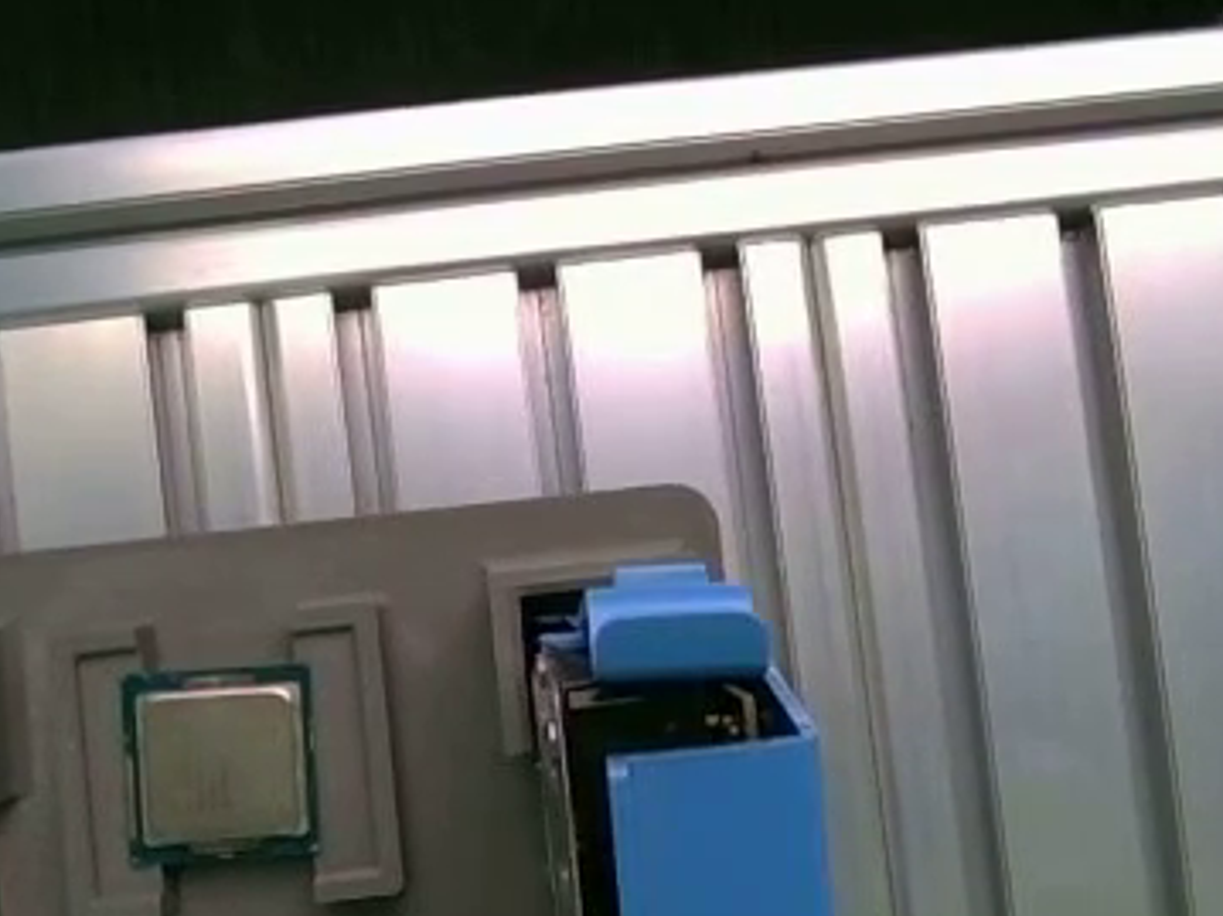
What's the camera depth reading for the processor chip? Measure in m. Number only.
0.261

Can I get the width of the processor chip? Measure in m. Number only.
0.035

